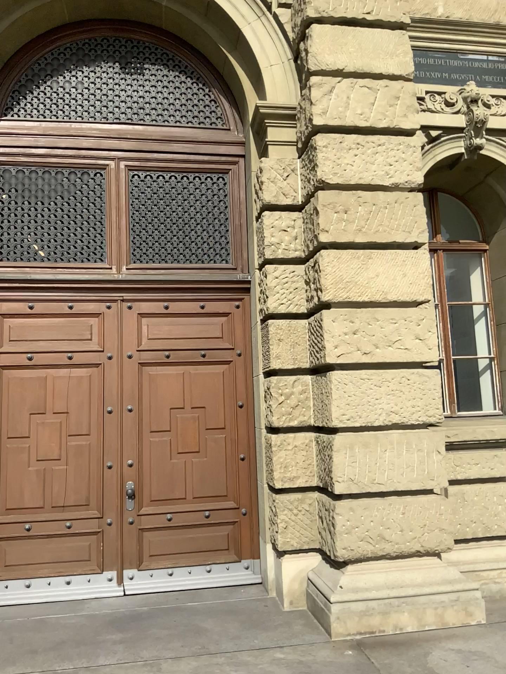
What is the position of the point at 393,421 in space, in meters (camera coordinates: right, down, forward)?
(1.13, 0.73, 4.48)

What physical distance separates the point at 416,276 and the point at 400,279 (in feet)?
0.43

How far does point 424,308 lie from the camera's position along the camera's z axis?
460 cm

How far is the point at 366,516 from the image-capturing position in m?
4.34

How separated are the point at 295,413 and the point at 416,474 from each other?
1.13 m

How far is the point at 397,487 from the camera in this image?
4391mm

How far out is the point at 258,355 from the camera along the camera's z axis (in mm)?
4953

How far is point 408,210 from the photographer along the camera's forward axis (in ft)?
15.4

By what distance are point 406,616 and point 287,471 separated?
145 centimetres

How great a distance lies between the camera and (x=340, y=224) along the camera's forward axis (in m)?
4.87

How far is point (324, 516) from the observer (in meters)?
4.74

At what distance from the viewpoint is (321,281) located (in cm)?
473

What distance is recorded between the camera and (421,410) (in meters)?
4.52

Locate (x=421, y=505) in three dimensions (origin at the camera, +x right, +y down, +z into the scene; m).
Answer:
(1.35, 1.40, 4.45)

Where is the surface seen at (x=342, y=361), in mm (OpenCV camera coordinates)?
(736, 252, 4543)
